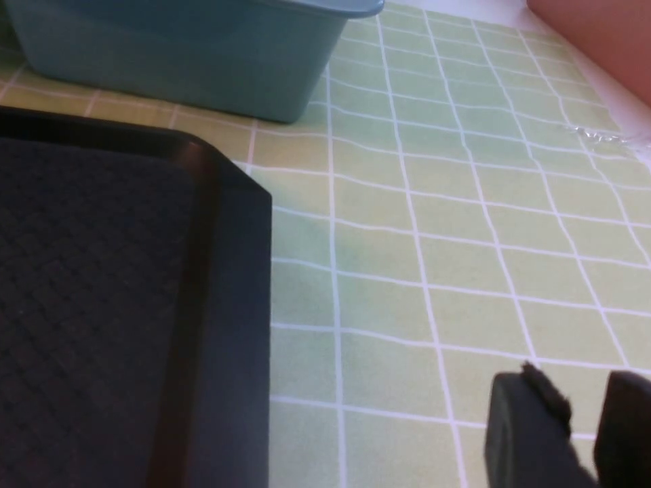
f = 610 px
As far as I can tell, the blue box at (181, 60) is 0.31 metres from the camera.
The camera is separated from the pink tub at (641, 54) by 0.48 metres.
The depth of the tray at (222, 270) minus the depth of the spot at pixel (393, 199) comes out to -0.09 metres.
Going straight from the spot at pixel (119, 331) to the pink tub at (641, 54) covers 0.45 metres.
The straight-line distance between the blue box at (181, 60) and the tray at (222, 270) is 0.14 metres.
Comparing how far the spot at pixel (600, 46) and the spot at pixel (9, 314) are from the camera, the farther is the spot at pixel (600, 46).
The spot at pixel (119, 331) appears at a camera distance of 0.22 metres.
